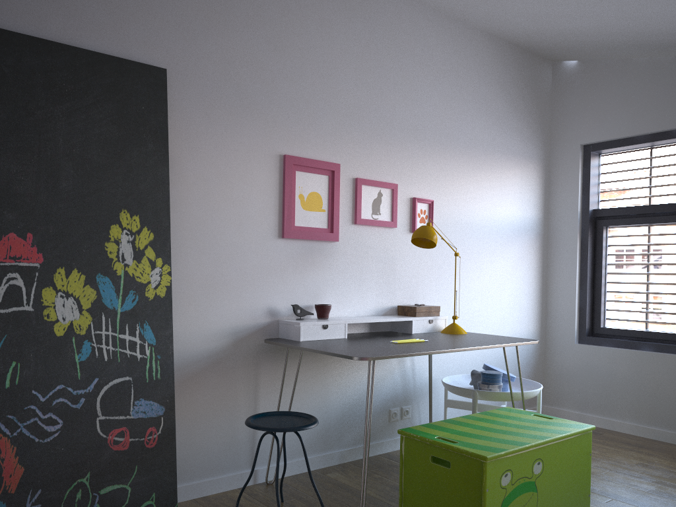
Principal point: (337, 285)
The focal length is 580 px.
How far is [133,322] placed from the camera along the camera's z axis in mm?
2476

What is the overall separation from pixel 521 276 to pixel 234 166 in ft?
8.27

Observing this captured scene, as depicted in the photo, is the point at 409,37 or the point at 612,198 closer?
the point at 409,37

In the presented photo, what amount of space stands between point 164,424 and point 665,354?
3322mm

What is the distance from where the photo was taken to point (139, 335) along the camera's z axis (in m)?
2.49

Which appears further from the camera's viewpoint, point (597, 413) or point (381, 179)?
point (597, 413)

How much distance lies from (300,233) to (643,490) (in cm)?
224

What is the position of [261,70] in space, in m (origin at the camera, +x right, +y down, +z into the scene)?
(-0.39, -1.10, 3.00)

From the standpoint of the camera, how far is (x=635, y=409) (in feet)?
13.6

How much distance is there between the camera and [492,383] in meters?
3.37

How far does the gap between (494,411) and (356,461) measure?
36.5 inches

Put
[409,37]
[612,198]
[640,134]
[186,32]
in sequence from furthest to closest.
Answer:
[612,198], [640,134], [409,37], [186,32]

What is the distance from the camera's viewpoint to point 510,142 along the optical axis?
434 cm

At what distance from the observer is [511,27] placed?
3.90m

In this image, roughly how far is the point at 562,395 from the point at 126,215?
357 centimetres

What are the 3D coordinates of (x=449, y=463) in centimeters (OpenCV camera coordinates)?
(52, 83, 275)

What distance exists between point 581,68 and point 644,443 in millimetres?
2775

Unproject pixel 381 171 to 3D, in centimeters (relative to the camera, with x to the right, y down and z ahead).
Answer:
(27, -69, 354)

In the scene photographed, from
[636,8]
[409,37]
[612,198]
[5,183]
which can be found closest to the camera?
[5,183]

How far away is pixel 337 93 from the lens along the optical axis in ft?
10.9

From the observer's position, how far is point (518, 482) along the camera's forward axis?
2344 mm

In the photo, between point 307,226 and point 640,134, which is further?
point 640,134

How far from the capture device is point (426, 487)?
8.05 ft
